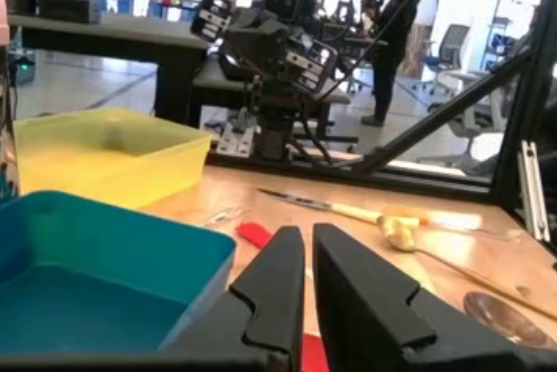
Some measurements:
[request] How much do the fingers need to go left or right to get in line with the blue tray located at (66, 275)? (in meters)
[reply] left 0.173 m
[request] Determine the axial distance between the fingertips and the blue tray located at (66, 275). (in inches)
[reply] roughly 10.8 in
